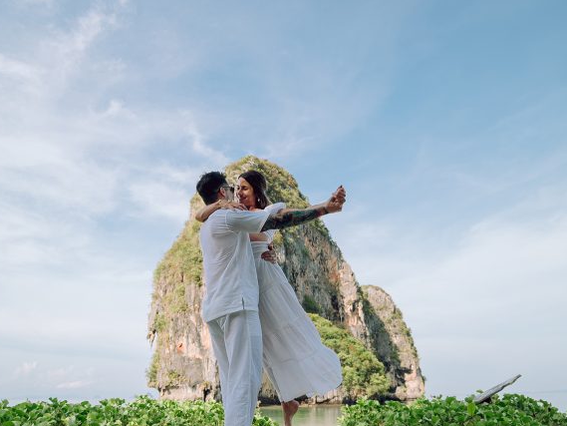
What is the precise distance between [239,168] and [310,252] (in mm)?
13263

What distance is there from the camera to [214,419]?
7019 millimetres

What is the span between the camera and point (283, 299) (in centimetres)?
427

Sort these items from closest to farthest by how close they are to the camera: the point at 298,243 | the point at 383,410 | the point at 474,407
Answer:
the point at 474,407 < the point at 383,410 < the point at 298,243

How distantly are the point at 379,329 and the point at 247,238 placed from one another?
247 feet

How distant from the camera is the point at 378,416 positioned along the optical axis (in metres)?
5.81

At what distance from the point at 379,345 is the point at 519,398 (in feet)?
233

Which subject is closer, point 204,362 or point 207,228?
point 207,228

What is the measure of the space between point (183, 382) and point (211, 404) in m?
44.8

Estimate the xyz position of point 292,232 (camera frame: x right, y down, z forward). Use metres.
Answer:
(0.87, 2.31, 56.76)

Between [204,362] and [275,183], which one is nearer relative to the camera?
[204,362]

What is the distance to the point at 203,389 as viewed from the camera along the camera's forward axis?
4733 cm

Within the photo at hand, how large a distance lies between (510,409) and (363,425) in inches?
58.4

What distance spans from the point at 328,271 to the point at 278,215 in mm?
63928

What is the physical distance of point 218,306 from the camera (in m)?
3.82

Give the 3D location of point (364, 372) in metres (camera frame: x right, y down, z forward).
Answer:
(7.00, 14.12, 46.36)

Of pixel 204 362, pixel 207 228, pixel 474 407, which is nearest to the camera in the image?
pixel 207 228

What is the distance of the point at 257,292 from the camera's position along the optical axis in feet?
13.0

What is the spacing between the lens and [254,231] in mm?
3685

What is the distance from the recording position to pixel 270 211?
12.2 feet

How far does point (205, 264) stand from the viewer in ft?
13.2

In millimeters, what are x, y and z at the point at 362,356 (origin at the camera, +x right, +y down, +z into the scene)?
(7122, 13271, 48398)

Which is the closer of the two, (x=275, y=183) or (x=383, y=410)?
(x=383, y=410)
